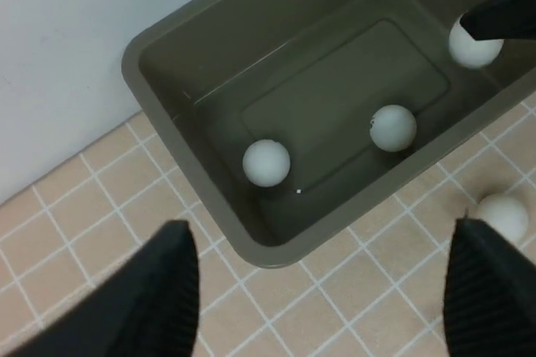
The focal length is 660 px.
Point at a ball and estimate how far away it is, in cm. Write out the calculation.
Pixel: (265, 163)
Edges: (266, 139), (266, 187)
Size in pixels = 187 - 139 = 48 px
True size ≈ 3.9 cm
Depth = focal length * true size / size in pixels = 660 * 3.9 / 48 = 53.6 cm
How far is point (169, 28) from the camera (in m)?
0.54
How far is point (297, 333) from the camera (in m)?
0.52
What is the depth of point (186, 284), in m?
0.11
